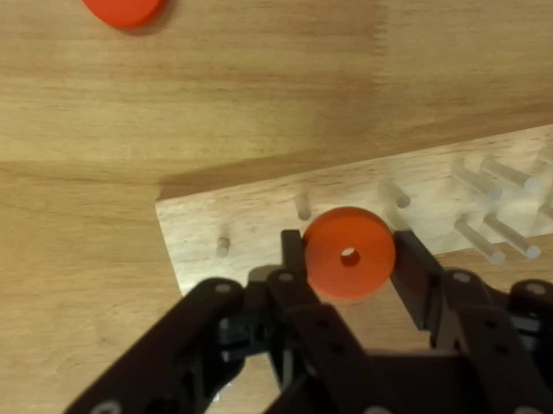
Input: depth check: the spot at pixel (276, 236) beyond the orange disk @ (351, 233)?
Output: yes
